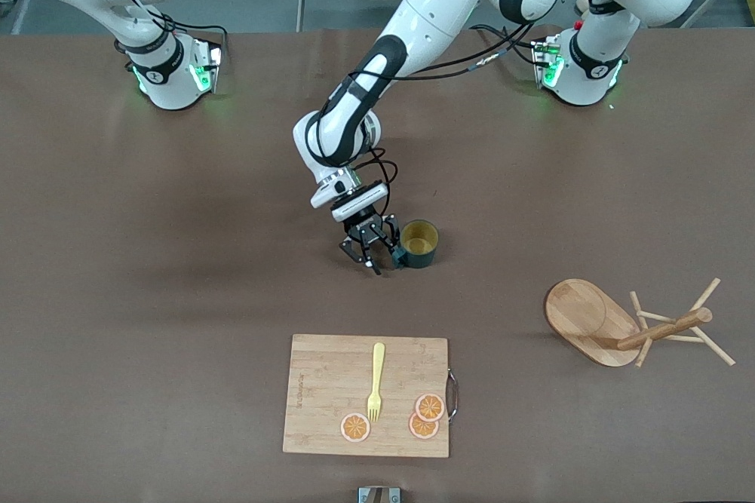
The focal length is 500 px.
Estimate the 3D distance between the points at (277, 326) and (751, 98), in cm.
132.1
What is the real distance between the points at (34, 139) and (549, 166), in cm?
129.9
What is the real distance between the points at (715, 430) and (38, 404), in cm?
138.3
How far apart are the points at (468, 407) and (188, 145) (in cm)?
92.0
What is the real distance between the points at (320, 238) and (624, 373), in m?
0.721
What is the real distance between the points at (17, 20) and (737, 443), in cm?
326.8
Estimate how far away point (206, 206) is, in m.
1.196
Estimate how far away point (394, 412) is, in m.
1.002
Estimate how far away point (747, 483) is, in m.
0.957
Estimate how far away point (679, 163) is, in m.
1.210
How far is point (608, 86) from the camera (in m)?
1.275
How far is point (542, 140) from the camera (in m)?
1.241
